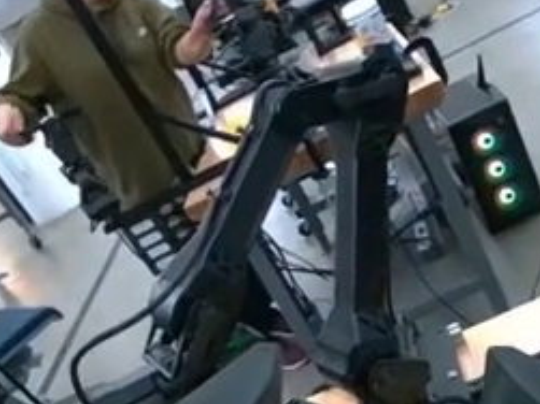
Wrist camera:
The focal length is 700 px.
Find the depth of the spot at [536, 265]. (Unit: m) A rough figure will do. Answer: about 2.3 m
What distance separates the spot at [474, 155] from the camera? (Unit: m) A rough figure will do. Answer: about 2.5 m
The spot at [11, 327] is how far from the camera? (Unit: m) A rough figure will do. Answer: about 2.8 m
